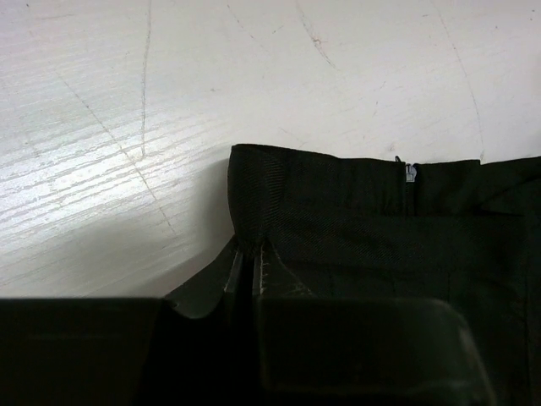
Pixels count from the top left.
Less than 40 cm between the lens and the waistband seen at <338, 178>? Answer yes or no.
Yes.
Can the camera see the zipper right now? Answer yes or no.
Yes.
